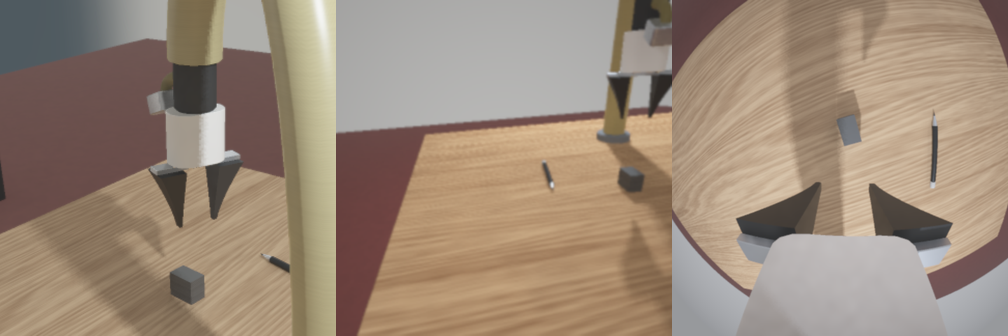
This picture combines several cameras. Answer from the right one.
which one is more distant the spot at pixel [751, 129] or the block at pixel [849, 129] I'd go with the spot at pixel [751, 129].
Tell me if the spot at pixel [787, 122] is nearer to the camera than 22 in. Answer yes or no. Yes.
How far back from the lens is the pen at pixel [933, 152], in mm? Roughly 221 mm.
